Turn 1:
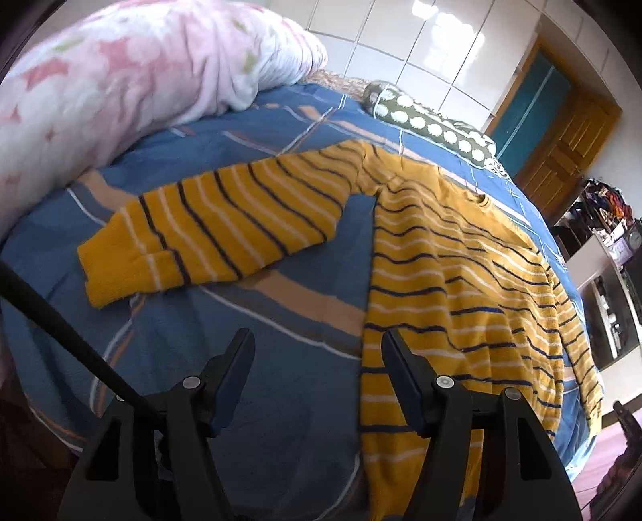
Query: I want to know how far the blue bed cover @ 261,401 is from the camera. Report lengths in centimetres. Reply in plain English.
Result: It's about 13.4 centimeters away.
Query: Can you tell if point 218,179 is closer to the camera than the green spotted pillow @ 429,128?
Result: yes
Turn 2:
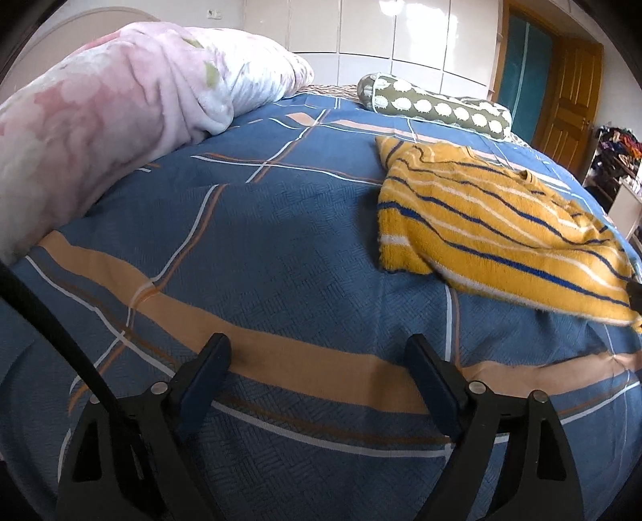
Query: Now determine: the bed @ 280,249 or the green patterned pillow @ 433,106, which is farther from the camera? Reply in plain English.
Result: The green patterned pillow sits farther back.
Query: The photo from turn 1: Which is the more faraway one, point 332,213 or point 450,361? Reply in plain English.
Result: Point 332,213 lies farther out.
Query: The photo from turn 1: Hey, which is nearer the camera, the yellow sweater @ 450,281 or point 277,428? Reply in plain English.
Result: Point 277,428 is the nearer one.
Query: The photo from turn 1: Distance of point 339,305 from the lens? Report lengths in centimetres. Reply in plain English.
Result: 19.9 centimeters or so.
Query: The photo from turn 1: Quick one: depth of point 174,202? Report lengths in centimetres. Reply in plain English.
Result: It's 19.4 centimeters away.
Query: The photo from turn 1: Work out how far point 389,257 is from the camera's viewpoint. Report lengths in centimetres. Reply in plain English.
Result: Estimated at 23.9 centimeters.
